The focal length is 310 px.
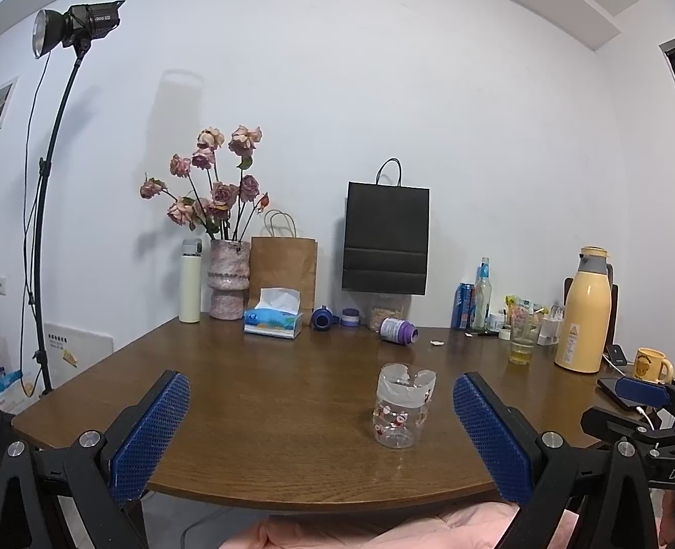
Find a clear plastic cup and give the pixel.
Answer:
(402, 406)

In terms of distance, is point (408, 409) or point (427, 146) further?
point (427, 146)

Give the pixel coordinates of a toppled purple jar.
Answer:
(398,330)

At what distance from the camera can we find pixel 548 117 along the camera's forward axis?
1.039 metres

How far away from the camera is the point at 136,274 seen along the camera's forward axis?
0.924 m

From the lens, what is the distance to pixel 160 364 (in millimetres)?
466

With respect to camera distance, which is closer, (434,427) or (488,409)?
(488,409)

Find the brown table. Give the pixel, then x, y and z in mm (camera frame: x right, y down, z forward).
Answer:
(271, 416), at (-85, 184, 369)

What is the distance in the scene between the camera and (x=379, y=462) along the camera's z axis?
0.951 ft

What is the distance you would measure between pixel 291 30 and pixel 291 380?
46.71 inches

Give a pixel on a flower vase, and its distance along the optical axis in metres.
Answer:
(229, 286), 0.854 metres

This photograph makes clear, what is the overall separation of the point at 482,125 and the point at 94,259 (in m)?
1.538

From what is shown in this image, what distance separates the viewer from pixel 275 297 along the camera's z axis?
0.811 m

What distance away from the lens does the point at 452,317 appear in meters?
1.045

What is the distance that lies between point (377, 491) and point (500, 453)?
228 mm

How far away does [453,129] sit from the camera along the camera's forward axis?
99.7cm

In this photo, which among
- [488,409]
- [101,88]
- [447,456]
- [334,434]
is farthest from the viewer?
[101,88]

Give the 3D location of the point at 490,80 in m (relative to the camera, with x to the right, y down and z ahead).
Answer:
(0.642, -0.801, 1.000)

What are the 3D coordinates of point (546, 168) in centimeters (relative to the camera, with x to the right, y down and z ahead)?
(88.5, -44.9, 105.1)

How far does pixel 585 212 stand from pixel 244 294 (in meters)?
1.496

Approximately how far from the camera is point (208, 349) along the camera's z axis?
0.596 meters
